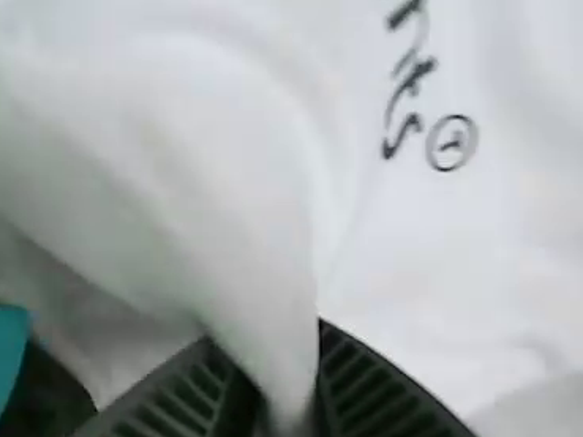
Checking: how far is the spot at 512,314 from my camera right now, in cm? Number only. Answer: 20.2
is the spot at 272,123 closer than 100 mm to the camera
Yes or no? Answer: no
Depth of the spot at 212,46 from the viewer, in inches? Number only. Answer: 6.0
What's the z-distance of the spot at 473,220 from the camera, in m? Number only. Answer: 0.187
